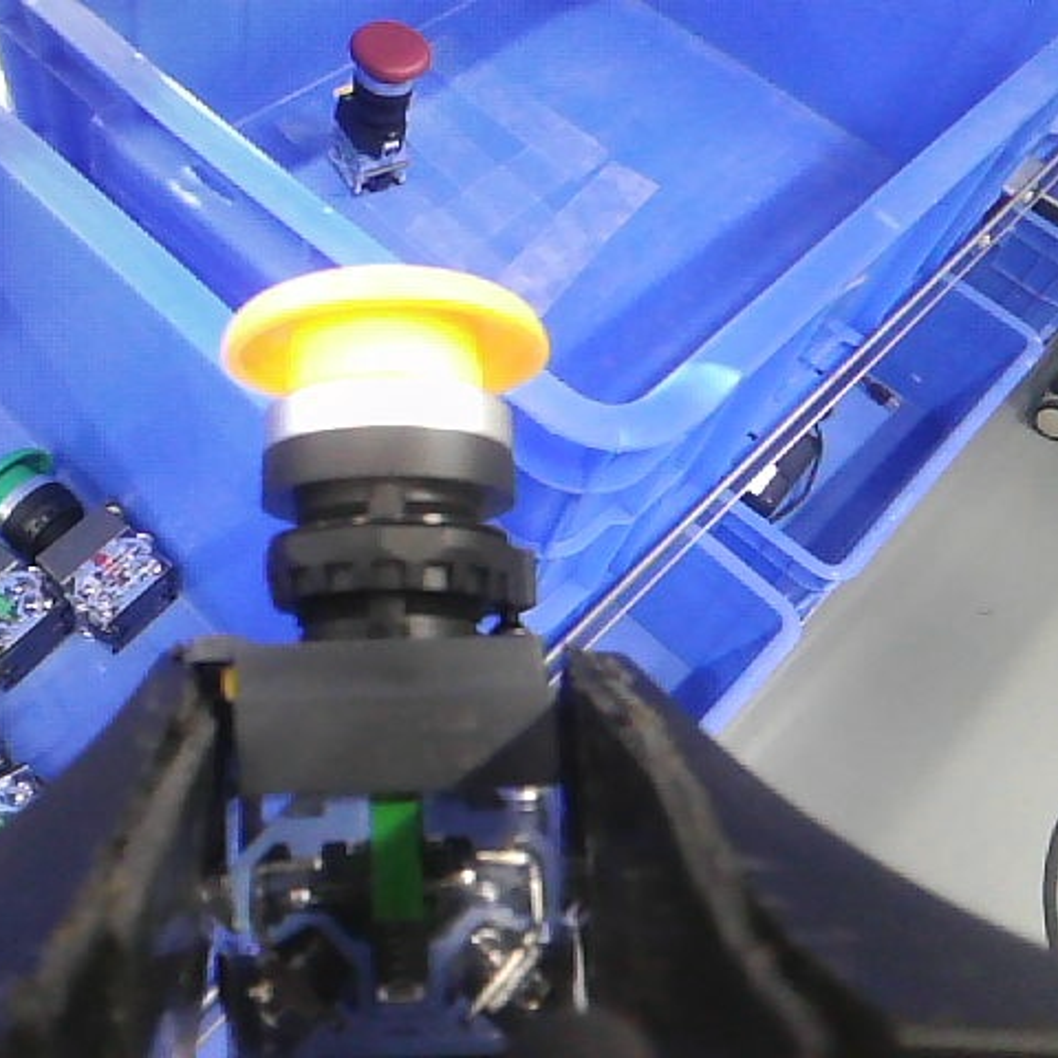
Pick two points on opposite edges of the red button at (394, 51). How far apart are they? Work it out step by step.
Actual span ≈ 3.8 cm
Edges: (351, 51), (430, 51)
Span in the image = 430 - 351 = 79 px
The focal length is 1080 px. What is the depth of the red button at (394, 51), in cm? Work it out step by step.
Depth = focal length * actual span / span in the image = 1080 * 3.8 / 79 = 51.9 cm
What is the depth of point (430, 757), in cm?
9.9
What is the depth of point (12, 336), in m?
0.393
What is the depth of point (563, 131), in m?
0.608
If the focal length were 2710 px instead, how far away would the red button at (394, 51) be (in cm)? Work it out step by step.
Depth = focal length * actual span / span in the image = 2710 * 3.8 / 79 = 130.4 cm
